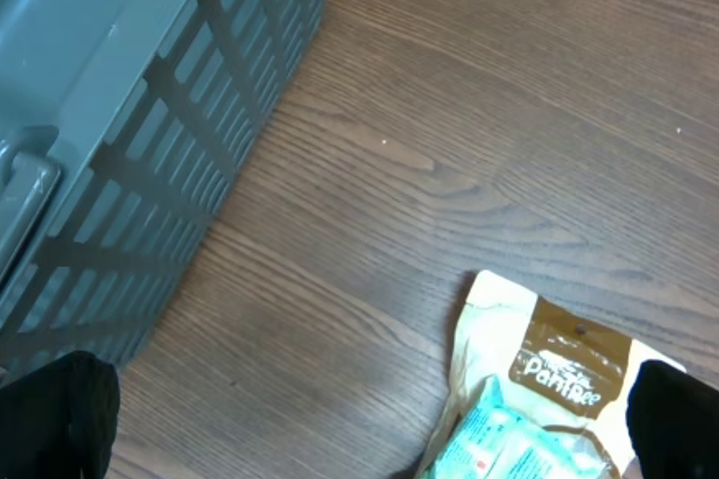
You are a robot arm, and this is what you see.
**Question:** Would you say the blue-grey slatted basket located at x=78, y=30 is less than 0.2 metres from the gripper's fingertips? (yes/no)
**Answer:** no

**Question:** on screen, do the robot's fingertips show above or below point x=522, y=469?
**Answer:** above

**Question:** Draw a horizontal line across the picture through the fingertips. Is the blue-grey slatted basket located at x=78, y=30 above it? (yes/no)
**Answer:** yes

